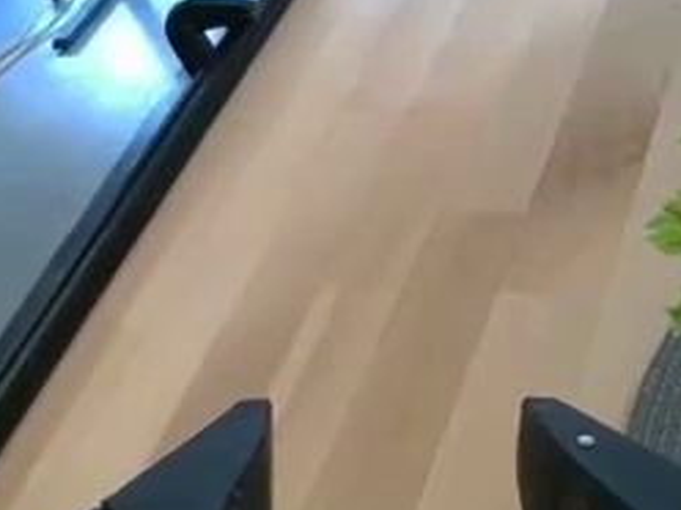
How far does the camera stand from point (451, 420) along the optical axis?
0.366 m

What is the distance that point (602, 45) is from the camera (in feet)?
1.643

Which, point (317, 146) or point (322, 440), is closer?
point (322, 440)

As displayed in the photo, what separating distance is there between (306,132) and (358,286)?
0.146m

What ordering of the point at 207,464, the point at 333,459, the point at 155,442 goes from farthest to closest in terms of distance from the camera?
the point at 155,442
the point at 333,459
the point at 207,464

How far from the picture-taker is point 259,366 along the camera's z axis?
1.407ft

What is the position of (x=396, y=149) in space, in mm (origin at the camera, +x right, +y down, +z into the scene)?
(31, -59, 506)

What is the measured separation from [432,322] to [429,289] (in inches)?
0.80

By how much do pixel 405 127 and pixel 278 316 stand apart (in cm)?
14.2

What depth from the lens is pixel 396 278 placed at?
0.435 m

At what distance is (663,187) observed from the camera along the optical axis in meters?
0.408

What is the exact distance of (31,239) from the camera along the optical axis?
2.308m

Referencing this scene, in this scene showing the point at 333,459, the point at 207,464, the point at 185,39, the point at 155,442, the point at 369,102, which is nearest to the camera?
the point at 207,464

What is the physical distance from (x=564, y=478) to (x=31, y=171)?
2.655 meters

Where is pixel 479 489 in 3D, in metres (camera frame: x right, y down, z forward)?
(0.053, 0.090, 0.340)

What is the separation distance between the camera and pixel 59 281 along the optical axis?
51.1cm

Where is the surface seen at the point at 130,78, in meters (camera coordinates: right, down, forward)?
(-0.659, -0.552, 2.781)

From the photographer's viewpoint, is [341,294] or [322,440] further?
[341,294]

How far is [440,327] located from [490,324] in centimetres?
2.3

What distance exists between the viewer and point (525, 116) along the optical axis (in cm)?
48.4

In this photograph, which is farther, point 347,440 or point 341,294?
point 341,294

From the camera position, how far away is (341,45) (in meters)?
0.610

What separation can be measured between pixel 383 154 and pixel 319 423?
17.9 cm
